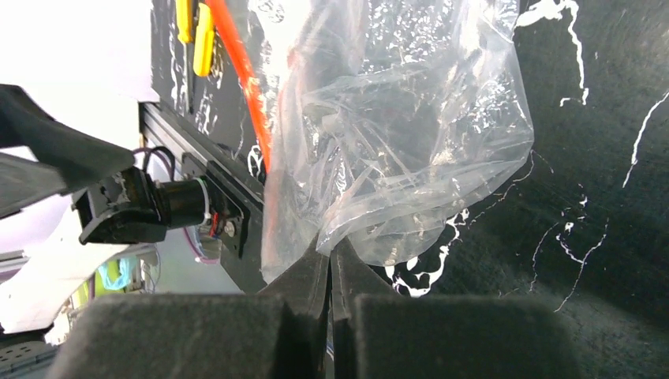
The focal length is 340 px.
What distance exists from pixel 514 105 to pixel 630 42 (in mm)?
48

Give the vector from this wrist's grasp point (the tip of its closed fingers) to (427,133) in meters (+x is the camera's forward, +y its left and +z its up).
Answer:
(0.056, -0.058, 0.055)

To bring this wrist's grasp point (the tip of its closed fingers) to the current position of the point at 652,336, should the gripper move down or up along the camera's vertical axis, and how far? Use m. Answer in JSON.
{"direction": "down", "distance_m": 0.042}

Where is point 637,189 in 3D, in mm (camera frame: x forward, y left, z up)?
(140, -125, 1)

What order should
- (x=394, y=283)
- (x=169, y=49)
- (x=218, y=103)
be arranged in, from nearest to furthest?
(x=394, y=283) < (x=218, y=103) < (x=169, y=49)

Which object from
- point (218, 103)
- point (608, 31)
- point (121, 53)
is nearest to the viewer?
point (608, 31)

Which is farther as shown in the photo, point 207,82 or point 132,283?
point 132,283

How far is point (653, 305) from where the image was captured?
14.1cm

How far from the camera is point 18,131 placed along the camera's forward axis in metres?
0.27

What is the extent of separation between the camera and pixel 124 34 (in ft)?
1.91

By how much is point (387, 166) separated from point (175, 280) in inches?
23.48

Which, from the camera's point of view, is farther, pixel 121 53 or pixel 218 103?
pixel 121 53

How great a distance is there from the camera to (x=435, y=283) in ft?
0.72

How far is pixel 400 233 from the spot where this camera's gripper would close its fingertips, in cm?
7.5

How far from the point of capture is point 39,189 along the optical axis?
20.7 cm

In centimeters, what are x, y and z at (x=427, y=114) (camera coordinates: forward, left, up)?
(20.5, -5.5, 4.7)

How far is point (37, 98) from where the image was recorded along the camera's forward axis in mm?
548

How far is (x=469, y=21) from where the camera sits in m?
0.18

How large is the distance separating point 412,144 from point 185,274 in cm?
53.7

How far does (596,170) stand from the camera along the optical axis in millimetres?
149

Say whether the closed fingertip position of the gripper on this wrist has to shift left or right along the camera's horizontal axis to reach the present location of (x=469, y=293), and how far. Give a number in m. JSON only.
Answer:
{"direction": "right", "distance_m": 0.082}

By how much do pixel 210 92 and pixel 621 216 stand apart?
42.3 centimetres

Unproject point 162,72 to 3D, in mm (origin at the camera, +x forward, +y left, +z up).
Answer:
(554, 281, 197)

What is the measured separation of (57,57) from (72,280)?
369mm

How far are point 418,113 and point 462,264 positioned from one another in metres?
0.09

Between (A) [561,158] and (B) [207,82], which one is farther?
(B) [207,82]

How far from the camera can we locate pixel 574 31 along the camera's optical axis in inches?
5.85
